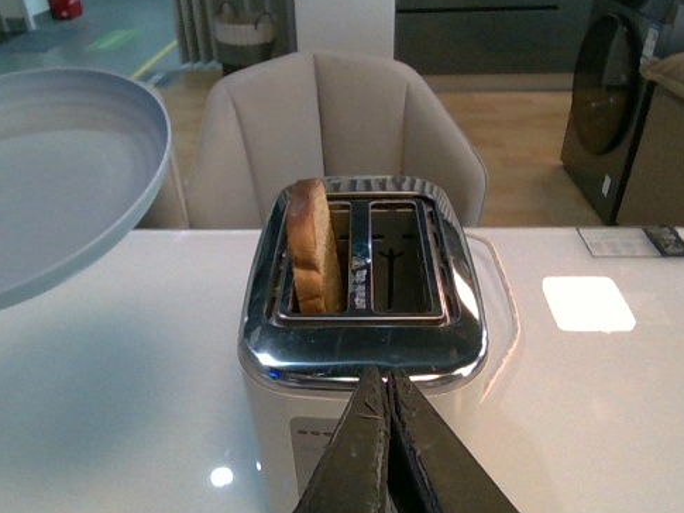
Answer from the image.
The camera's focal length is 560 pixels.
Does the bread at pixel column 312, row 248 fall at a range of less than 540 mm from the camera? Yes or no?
yes
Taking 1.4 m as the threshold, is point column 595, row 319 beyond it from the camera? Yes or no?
no
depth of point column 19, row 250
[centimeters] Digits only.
29
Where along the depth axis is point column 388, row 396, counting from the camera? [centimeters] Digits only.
9
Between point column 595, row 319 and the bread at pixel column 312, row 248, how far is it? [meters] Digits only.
0.41
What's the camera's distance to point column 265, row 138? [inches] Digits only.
37
